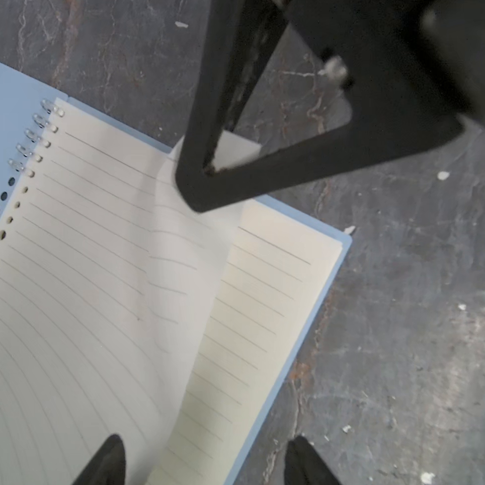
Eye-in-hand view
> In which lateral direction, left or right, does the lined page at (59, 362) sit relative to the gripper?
Left
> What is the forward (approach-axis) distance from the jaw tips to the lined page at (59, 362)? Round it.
8 cm
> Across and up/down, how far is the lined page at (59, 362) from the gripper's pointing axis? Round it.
8 cm left / 4 cm down
